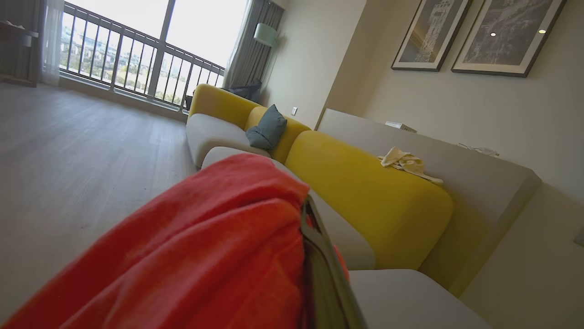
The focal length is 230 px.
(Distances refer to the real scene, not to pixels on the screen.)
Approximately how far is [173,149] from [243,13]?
2245mm

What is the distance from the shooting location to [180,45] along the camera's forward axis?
2895mm

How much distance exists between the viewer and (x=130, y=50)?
2699mm

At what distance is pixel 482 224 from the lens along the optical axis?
848 millimetres

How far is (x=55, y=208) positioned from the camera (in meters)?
0.903

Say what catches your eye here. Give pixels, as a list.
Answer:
- red garment (205, 246)

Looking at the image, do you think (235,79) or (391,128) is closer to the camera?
(391,128)

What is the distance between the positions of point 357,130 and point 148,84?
9.238 ft

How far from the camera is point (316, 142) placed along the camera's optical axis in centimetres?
145.2

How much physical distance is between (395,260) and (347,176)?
0.418 m

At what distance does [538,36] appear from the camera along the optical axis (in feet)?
3.380

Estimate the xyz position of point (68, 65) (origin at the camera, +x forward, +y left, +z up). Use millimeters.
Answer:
(2483, 2573, 1137)

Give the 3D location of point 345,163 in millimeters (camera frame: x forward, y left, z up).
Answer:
(1169, -283, 3)

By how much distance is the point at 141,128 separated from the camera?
223.7 cm

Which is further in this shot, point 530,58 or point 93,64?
point 93,64

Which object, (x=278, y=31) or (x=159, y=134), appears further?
(x=278, y=31)

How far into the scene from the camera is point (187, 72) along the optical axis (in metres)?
3.054

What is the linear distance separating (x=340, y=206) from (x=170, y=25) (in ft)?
10.205
